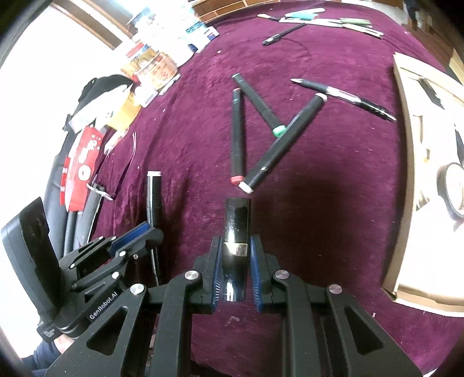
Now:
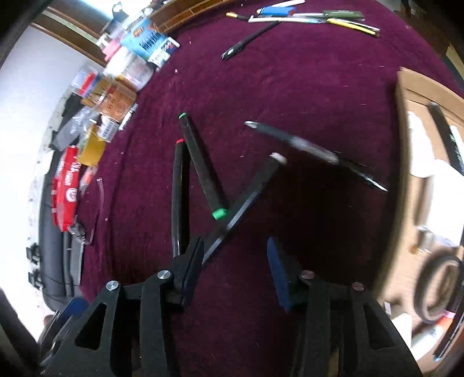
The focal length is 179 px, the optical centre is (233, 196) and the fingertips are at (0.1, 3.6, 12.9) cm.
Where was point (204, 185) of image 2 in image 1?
[264, 113]
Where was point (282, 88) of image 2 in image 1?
[315, 63]
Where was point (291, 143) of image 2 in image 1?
[328, 91]
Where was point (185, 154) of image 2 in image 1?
[241, 98]
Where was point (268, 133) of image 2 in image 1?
[310, 85]
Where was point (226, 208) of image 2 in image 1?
[285, 125]
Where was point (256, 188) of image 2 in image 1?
[309, 111]
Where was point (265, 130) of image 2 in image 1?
[308, 83]
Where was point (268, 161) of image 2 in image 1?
[314, 98]
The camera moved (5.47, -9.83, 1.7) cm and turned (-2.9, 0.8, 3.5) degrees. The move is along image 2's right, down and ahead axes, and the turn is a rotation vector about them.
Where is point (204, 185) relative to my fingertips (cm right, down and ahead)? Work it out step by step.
In image 1: (264, 113)
Lens distortion: too large to triangulate
Depth ≈ 16.8 cm
Right of the camera = (x − centre x) × depth / focal length = (204 − 233) × 16.8 / 179 = -2.7 cm
Down from the camera = (y − centre y) × depth / focal length = (185 − 196) × 16.8 / 179 = -1.0 cm
Offset = (right, down, depth) − fingertips = (-2.7, -1.0, 16.8) − (0.1, 3.6, 12.9) = (-2.8, -4.6, 3.9) cm
Between the fingers? no
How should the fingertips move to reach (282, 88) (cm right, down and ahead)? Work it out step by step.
In image 1: (315, 63)
Lens distortion: too large to triangulate
Depth ≈ 16.9 cm
Right of the camera ≈ 5.6 cm
Down from the camera ≈ -12.2 cm
Offset = (right, down, depth) − fingertips = (5.6, -12.2, 16.9) − (0.1, 3.6, 12.9) = (5.5, -15.8, 4.0) cm
Between the fingers? no
